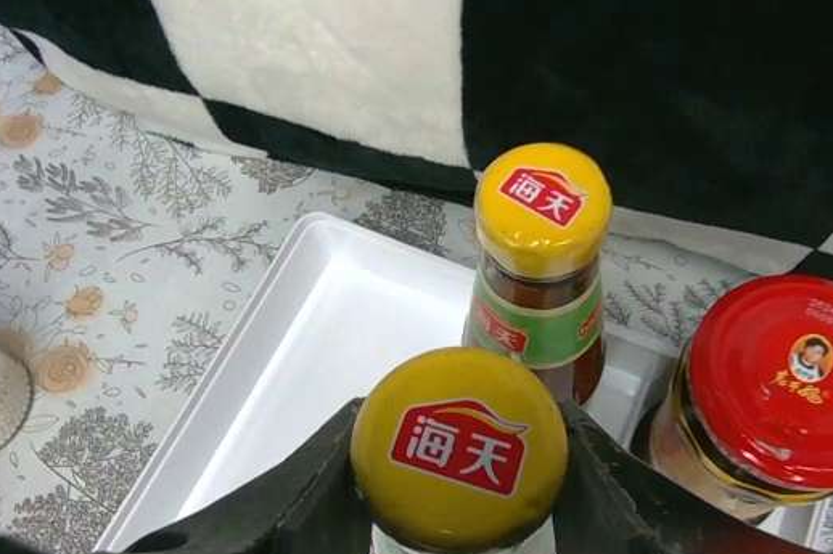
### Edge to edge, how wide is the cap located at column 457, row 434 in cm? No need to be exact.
The cap located at column 457, row 434 is roughly 3 centimeters across.

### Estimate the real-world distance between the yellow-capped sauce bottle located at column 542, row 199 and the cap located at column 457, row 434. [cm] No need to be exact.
Going straight from the yellow-capped sauce bottle located at column 542, row 199 to the cap located at column 457, row 434 covers 8 centimeters.

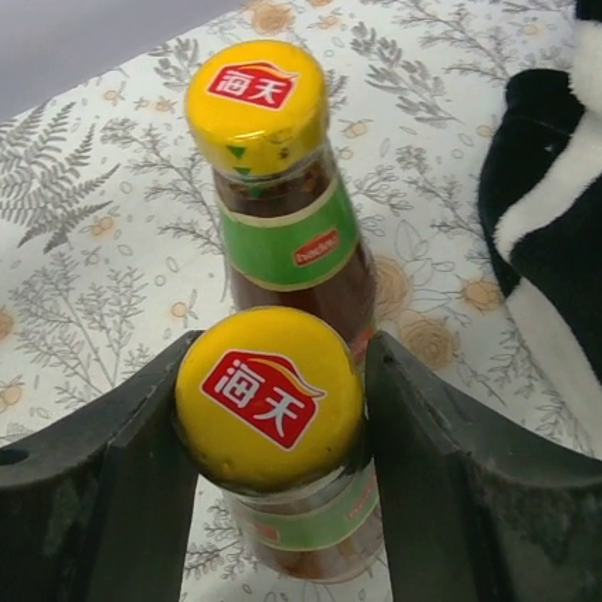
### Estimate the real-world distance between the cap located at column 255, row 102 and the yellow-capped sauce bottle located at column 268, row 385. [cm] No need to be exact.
Going straight from the cap located at column 255, row 102 to the yellow-capped sauce bottle located at column 268, row 385 covers 6 centimeters.

